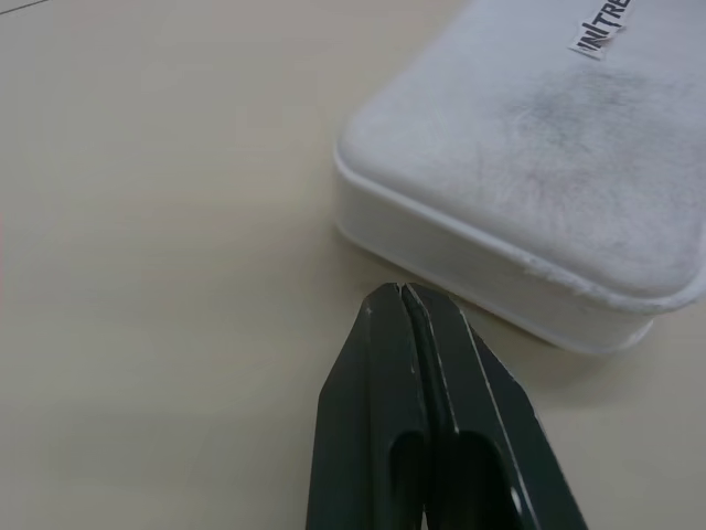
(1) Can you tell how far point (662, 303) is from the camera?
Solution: About 7.8 centimeters.
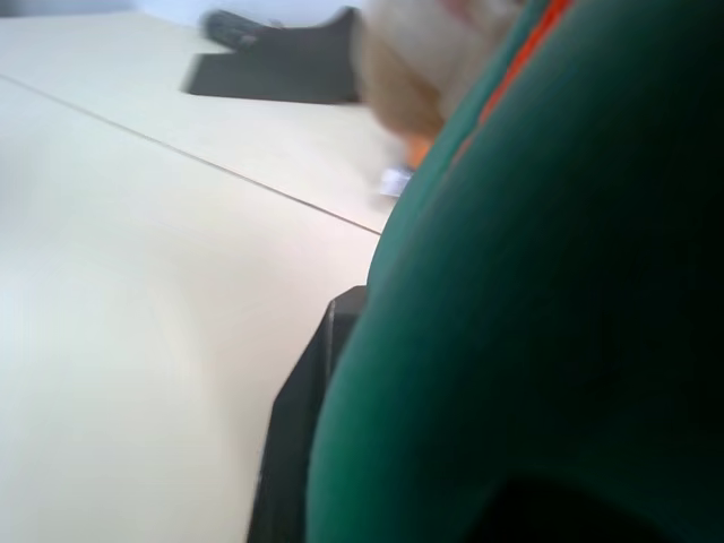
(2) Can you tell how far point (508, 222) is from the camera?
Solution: About 6.1 centimeters.
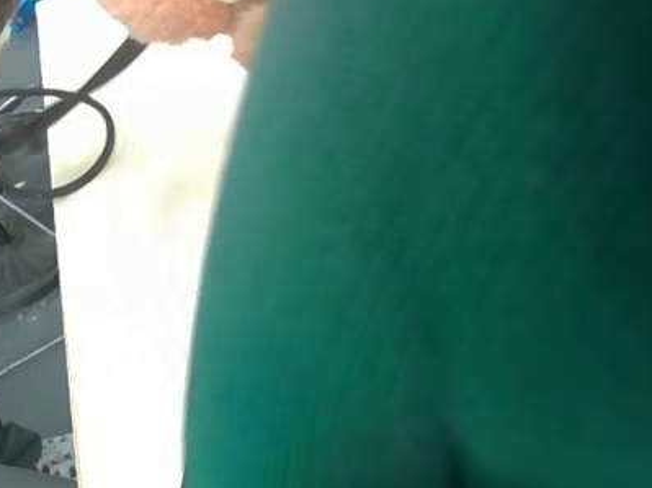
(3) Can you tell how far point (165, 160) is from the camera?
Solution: About 36.7 centimeters.
